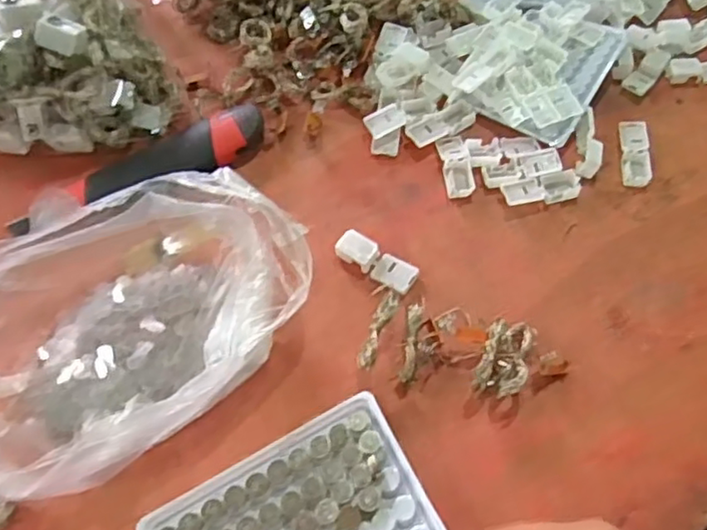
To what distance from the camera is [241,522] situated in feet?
1.134

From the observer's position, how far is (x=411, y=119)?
471mm

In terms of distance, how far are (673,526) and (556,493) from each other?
0.062 meters

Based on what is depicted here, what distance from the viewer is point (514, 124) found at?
465mm

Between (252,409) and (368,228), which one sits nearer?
(252,409)

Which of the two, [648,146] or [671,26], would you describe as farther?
[671,26]

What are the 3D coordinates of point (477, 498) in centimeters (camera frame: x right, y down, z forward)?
(6.8, 12.3, 35.8)

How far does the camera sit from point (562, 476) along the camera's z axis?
0.358 m

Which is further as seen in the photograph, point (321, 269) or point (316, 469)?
point (321, 269)

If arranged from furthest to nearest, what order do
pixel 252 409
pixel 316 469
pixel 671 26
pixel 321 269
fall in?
pixel 671 26 → pixel 321 269 → pixel 252 409 → pixel 316 469

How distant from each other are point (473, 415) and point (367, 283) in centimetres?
10.6

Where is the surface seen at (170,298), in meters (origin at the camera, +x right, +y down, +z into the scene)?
(-0.110, 0.018, 0.422)

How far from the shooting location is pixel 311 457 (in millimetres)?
355

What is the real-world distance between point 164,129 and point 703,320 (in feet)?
1.288

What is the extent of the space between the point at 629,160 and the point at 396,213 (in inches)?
6.89

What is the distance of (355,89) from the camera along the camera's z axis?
488 mm

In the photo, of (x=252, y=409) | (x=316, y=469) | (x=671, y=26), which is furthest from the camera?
(x=671, y=26)

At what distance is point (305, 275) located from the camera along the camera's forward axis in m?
0.378

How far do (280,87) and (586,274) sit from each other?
264 millimetres

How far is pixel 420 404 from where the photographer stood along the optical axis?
383 mm

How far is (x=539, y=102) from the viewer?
1.515 feet

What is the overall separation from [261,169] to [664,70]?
32.8 centimetres

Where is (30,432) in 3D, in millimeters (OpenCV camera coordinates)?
(-166, 85, 378)
